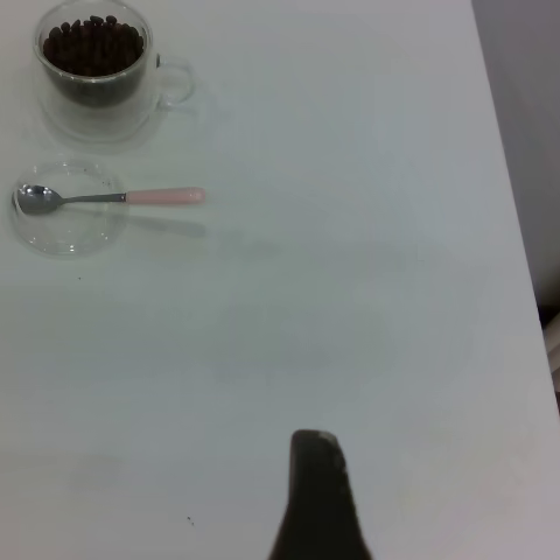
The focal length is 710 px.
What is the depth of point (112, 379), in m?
0.48
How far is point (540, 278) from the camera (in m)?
1.29
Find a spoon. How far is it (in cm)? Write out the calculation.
Location: (37, 198)
Endpoints: (16, 199), (203, 199)
Apparent size = 203 - 16 = 187 px
True size ≈ 14.2 cm
Depth = focal length * true size / apparent size = 710 * 14.2 / 187 = 53.9 cm
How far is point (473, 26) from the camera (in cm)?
66.3
